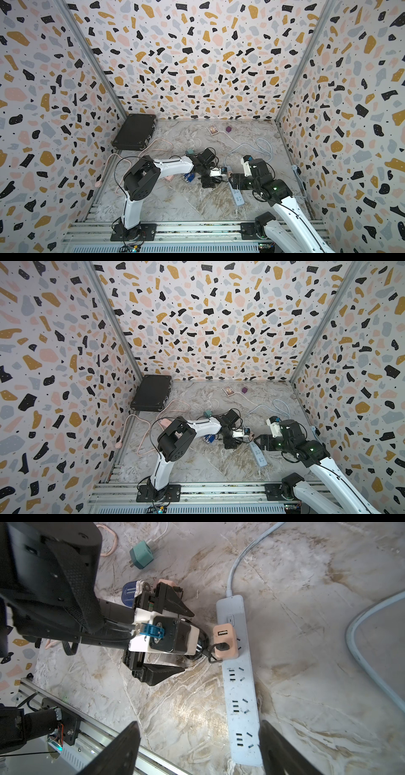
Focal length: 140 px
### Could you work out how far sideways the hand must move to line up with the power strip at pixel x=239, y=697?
right: 2.2 in

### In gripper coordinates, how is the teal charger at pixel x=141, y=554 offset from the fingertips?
left: 5.3 in, up: 4.8 in, forward: 12.5 in

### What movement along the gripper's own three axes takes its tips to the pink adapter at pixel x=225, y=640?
right: 1.2 in, up: 0.7 in, forward: 3.9 in

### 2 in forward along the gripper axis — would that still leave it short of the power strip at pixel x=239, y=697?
yes

